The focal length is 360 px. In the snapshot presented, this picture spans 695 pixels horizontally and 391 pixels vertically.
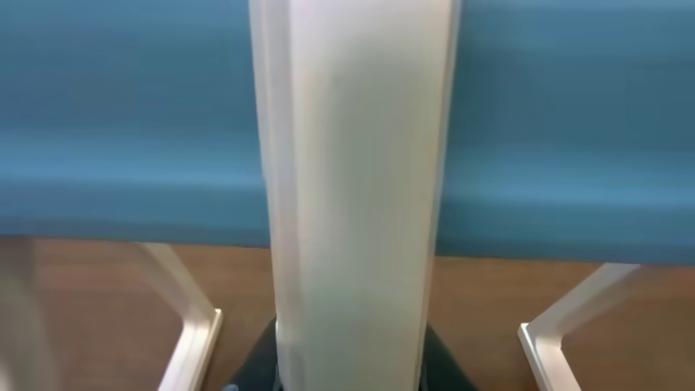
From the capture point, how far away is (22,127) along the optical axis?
3.75 inches

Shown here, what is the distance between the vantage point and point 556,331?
272 mm

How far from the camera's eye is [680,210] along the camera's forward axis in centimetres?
9.6

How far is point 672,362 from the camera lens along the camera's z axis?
0.30 m

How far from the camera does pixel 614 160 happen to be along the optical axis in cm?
9.5

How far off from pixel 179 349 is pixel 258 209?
0.794ft

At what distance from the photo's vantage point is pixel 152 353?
11.58 inches

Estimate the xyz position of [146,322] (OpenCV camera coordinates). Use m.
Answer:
(-0.179, 0.111, 0.317)

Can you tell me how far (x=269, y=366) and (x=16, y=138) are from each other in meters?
0.09

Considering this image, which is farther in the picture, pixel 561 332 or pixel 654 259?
pixel 561 332

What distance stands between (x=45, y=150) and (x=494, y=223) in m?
0.12

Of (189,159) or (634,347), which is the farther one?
(634,347)

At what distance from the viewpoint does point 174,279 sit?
232 mm

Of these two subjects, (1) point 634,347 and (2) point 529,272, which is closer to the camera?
(1) point 634,347

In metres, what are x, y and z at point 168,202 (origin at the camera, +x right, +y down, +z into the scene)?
(-0.050, 0.001, 0.101)

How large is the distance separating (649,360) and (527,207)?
317 mm

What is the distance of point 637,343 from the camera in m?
0.31

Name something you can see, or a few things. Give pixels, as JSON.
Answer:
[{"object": "blue bar", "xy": [119, 109]}]
